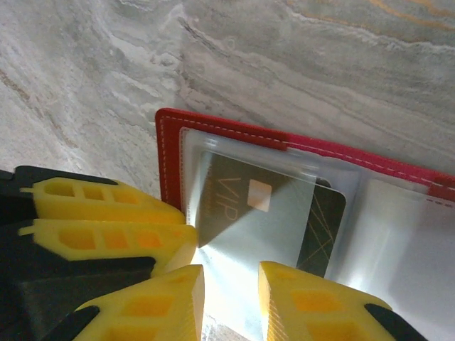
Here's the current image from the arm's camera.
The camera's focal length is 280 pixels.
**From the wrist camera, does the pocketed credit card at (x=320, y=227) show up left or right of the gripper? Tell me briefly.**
The pocketed credit card at (x=320, y=227) is positioned to the gripper's right.

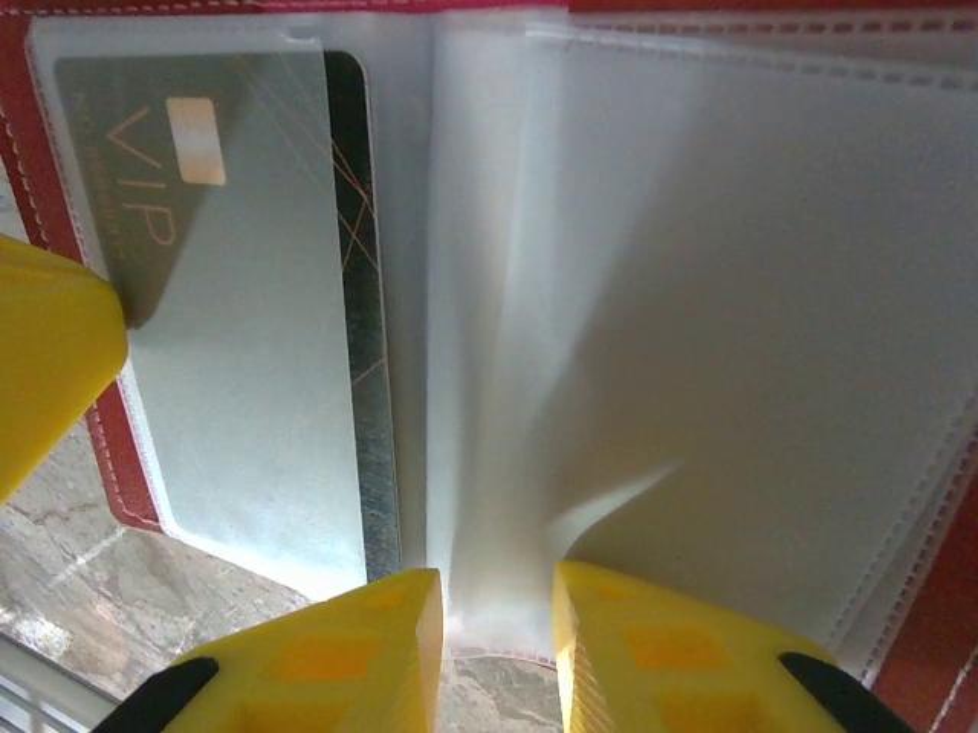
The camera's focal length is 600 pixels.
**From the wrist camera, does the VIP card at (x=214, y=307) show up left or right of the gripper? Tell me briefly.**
The VIP card at (x=214, y=307) is positioned to the gripper's left.

